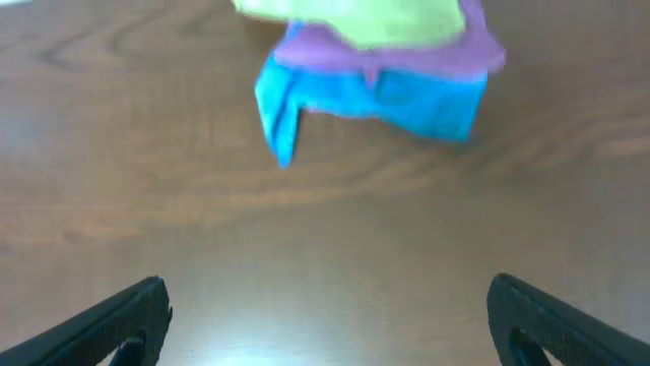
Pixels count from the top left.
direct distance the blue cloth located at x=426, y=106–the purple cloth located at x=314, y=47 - 12.8 centimeters
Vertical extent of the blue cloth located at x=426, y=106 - 4.2 centimeters
